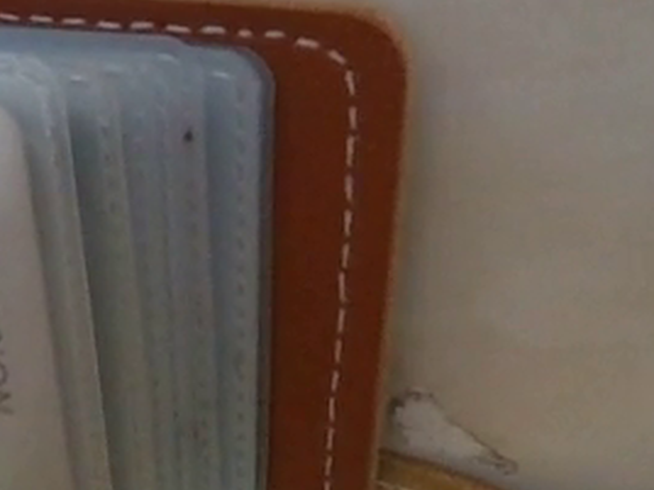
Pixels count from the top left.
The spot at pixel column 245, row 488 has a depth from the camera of 0.089 m.
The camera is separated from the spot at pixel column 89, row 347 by 0.078 m.
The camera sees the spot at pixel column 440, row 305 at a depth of 0.084 m.
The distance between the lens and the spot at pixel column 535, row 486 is 0.090 m.
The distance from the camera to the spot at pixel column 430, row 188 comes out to 0.079 m.
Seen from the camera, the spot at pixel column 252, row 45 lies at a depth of 0.072 m.
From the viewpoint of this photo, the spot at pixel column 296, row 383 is 0.084 m away.
